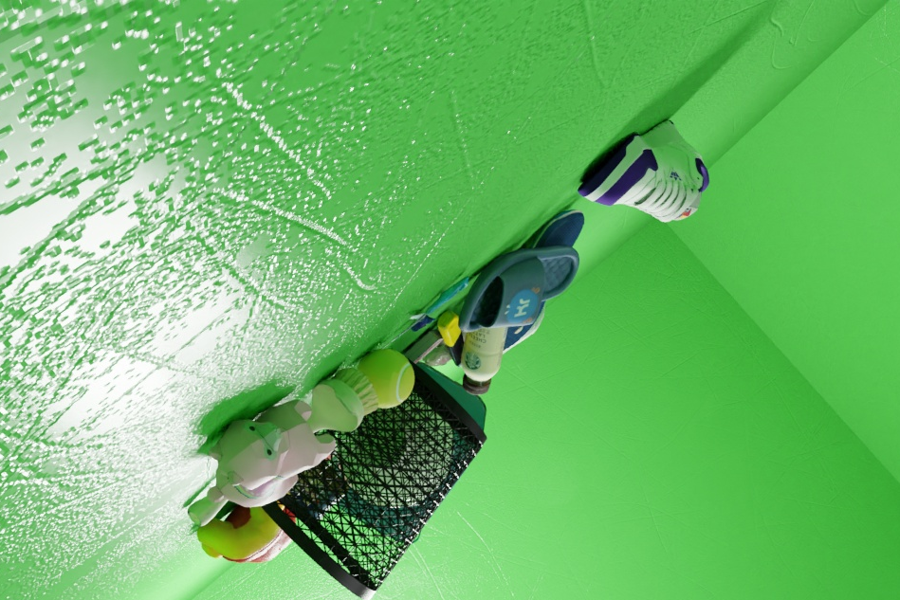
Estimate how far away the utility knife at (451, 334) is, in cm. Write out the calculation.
Opposite edges: (447, 311), (457, 364)
Physical size across the view ≈ 7.6 cm
Size in pixels = √((457 − 447)² + (364 − 311)²) = 54 px
Focal length ≈ 870 px
Depth = focal length × physical size ÷ size in pixels = 870 × 7.6 ÷ 54 = 122.4 cm
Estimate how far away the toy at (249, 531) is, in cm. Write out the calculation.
Opposite edges: (197, 537), (289, 537)
Physical size across the view ≈ 13.6 cm
Size in pixels = 289 − 197 = 92 px
Depth = focal length × physical size ÷ size in pixels = 870 × 13.6 ÷ 92 = 128.6 cm
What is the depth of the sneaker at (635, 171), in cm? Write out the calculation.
Opposite edges: (585, 198), (674, 124)
Physical size across the view ≈ 13.8 cm
Size in pixels = √((674 − 585)² + (198 − 124)²) = 116 px
Depth = focal length × physical size ÷ size in pixels = 870 × 13.8 ÷ 116 = 103.5 cm
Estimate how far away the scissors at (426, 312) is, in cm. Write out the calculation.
Opposite edges: (378, 348), (473, 275)
Physical size across the view ≈ 13.5 cm
Size in pixels = √((473 − 378)² + (348 − 275)²) = 120 px
Depth = focal length × physical size ÷ size in pixels = 870 × 13.5 ÷ 120 = 97.9 cm
